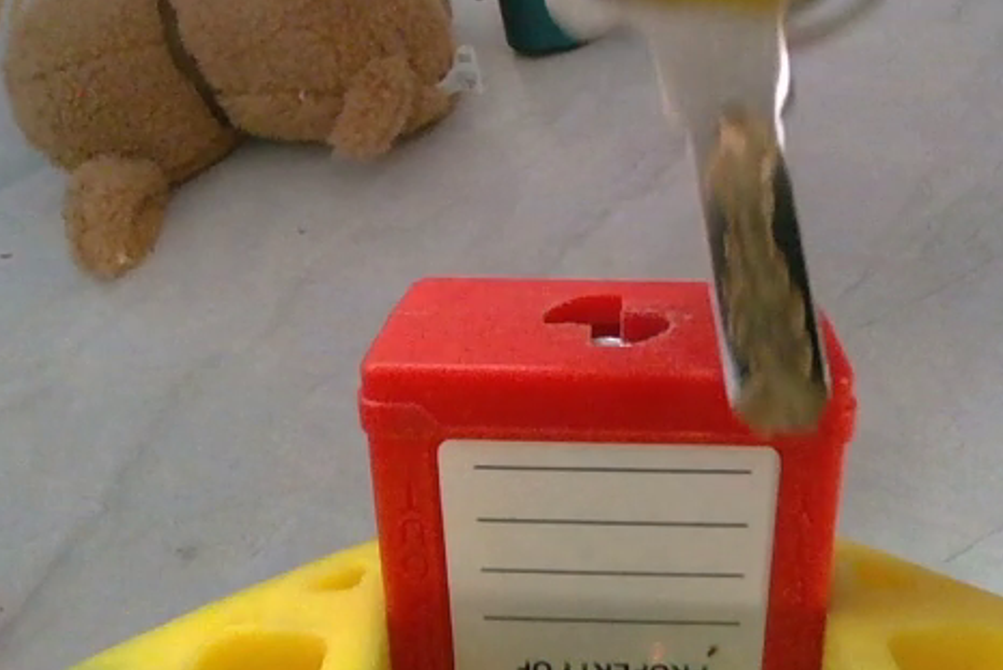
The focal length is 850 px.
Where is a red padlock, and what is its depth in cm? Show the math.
Pixel: (608, 559)
Opposite edges: (379, 533), (834, 533)
Size in the image = 834 - 379 = 455 px
Actual size ≈ 3.7 cm
Depth = focal length * actual size / size in the image = 850 * 3.7 / 455 = 6.9 cm
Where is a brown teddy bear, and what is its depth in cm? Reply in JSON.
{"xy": [289, 22], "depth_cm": 38.0}
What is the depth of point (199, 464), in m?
0.31
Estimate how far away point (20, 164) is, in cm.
51.4
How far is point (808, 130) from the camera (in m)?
0.38
